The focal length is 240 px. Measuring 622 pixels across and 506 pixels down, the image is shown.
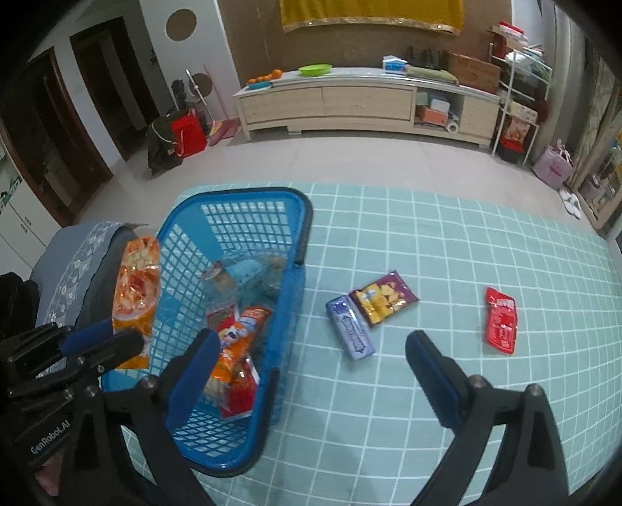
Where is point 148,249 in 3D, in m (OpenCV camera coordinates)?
(-0.098, -0.009, 0.118)

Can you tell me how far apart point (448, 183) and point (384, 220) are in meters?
0.92

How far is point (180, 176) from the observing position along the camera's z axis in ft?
4.48

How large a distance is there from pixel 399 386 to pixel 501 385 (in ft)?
0.45

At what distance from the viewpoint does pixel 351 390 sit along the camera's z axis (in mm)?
231

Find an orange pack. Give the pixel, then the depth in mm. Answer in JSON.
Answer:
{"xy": [241, 339], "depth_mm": 210}

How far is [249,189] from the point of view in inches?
9.39

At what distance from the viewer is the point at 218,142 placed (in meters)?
1.54

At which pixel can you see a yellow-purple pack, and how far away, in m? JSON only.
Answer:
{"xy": [383, 298], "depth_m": 0.278}

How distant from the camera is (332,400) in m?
0.23

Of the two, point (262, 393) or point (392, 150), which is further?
point (392, 150)

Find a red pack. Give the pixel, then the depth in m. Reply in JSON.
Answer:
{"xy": [500, 319], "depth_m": 0.233}

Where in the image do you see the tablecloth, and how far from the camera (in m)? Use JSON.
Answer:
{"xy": [447, 249], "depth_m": 0.310}

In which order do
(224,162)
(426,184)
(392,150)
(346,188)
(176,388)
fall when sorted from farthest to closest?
(224,162), (392,150), (426,184), (346,188), (176,388)

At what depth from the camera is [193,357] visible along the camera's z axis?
0.259 ft

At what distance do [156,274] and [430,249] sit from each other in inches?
12.89

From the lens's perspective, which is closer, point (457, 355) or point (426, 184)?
point (457, 355)

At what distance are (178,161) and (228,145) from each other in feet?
1.32

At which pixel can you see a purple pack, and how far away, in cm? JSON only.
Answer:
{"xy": [350, 327], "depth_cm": 25.3}

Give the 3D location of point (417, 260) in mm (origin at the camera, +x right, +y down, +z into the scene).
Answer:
(144, -6, 308)

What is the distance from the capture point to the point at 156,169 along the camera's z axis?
4.553ft

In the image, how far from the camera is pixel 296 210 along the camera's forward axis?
0.23 m
